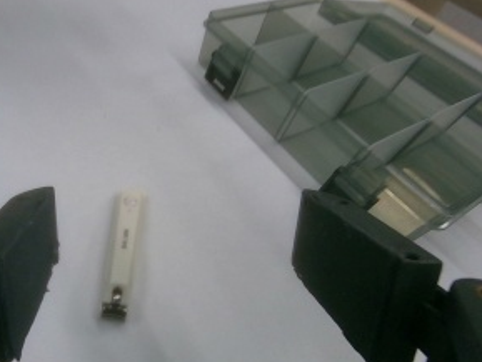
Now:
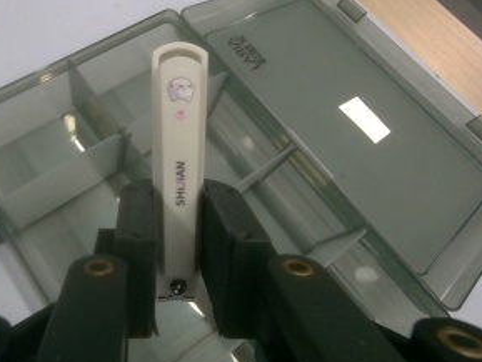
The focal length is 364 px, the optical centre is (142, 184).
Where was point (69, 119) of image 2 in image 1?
hidden
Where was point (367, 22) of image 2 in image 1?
[435, 32]
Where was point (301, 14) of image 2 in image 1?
[387, 25]
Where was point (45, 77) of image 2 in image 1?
[257, 11]
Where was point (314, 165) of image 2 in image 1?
[433, 68]
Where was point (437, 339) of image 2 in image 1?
on the gripper
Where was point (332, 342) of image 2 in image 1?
on the gripper
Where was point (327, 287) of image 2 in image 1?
on the gripper
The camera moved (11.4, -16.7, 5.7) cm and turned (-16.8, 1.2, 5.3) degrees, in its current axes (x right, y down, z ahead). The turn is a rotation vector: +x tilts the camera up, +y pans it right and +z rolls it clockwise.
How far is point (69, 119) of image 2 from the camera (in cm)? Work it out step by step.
Match in image 1: hidden, so can't triangulate
Depth by eye ≈ 20.6 cm
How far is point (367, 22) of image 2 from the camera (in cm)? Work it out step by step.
Match in image 1: (435, 32)
Lens distortion: small
With the camera's turn undone = (435, 32) rotated by (16.8, -1.2, -5.3) degrees = (458, -145)
Shift in y = -145 - 22 = -167 px
Pixels from centre = -145 - 184 = -329 px
Depth = (focal length · move down - pixels from centre · move ahead) / shift = (364 · (-16.7) - (-329) · 5.7) / (-167) = (-6078.8 - (-1875.3)) / (-167) = -4203.5 / (-167) = 25.2 cm
